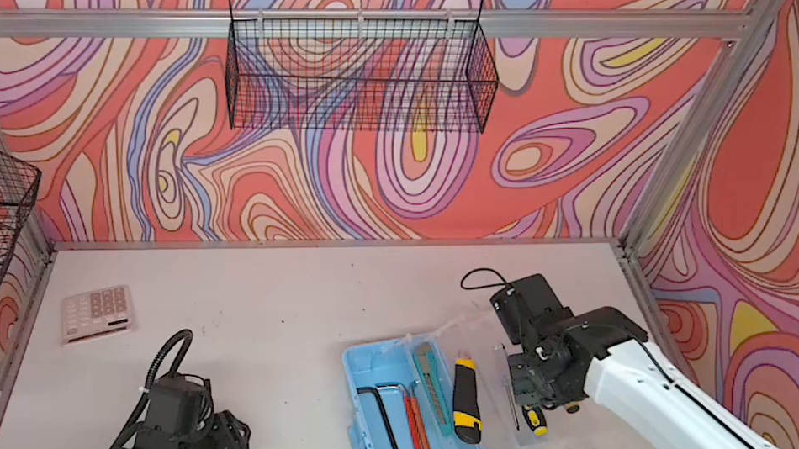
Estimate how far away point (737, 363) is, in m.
0.974
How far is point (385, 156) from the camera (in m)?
1.140
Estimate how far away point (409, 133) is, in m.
1.108
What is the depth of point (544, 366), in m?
0.616
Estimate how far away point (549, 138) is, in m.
1.108
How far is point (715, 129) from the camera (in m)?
1.038
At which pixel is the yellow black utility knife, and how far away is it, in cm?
(468, 427), 88.6 cm
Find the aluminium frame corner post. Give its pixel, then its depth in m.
(693, 150), 1.089 m
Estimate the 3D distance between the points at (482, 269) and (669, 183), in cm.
67.8
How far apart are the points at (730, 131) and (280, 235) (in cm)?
80.3
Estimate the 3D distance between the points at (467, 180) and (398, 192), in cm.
13.2
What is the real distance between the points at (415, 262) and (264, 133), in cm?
38.9
